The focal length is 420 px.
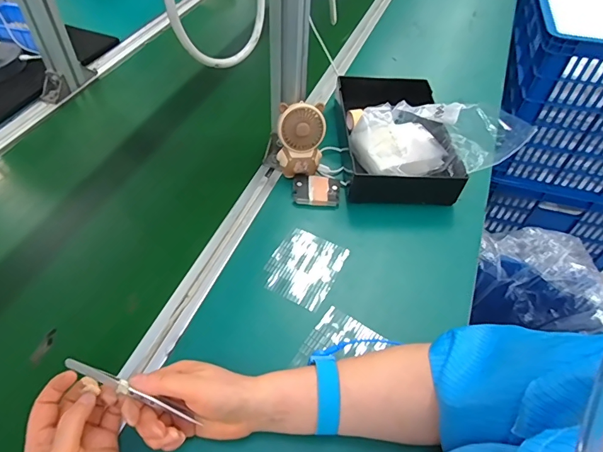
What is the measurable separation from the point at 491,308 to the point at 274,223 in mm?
437

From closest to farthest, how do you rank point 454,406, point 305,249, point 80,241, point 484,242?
point 454,406 → point 305,249 → point 80,241 → point 484,242

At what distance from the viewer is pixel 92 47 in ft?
2.921

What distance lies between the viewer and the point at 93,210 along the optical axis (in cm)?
67.7

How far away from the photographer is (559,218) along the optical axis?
3.962 ft

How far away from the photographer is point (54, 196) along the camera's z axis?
2.184ft

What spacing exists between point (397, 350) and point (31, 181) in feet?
2.042

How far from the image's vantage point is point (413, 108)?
631 millimetres

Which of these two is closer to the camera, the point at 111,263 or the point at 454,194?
the point at 454,194

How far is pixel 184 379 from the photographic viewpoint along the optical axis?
1.200 feet

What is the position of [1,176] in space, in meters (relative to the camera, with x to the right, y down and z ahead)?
(-0.484, -0.080, 0.655)

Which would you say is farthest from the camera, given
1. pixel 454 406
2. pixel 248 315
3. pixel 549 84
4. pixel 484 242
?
pixel 549 84

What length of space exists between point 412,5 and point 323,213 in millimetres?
726

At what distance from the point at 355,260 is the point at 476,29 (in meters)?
0.782

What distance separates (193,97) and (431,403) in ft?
1.877

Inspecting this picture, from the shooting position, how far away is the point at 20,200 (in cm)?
65.7

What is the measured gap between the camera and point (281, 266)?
54.1cm

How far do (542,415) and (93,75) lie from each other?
2.836 feet

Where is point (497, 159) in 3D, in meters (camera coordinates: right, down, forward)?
(0.276, -0.094, 0.607)

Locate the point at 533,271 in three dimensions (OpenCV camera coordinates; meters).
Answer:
(0.397, 0.078, 0.741)

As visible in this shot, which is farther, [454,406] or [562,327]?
[562,327]

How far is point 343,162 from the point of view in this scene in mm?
673

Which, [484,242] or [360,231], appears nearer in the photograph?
[360,231]
